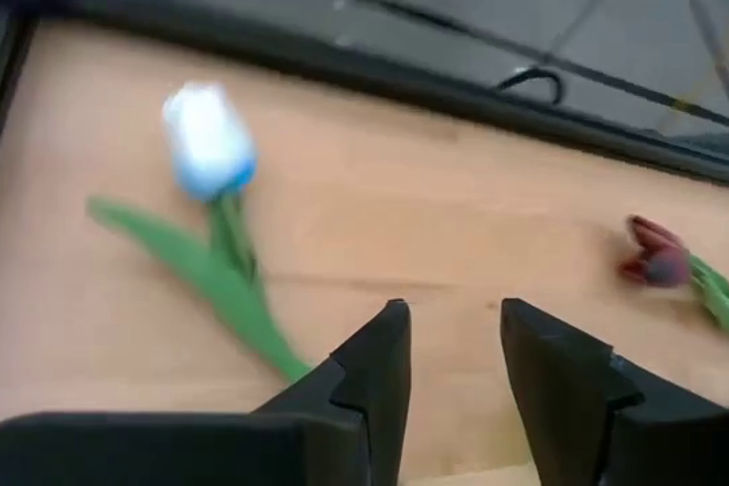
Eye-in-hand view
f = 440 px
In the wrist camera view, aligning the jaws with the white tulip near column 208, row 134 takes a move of 9.5 cm left and 3.8 cm up.
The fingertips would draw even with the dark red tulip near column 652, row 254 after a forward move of 17.2 cm.
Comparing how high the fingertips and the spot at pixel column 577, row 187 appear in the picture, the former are lower.
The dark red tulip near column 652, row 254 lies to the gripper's right.
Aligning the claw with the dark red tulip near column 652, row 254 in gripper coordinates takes 14.7 cm right and 4.7 cm down.
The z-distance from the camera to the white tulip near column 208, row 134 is 18.0 cm.
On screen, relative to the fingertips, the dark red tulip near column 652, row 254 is higher.
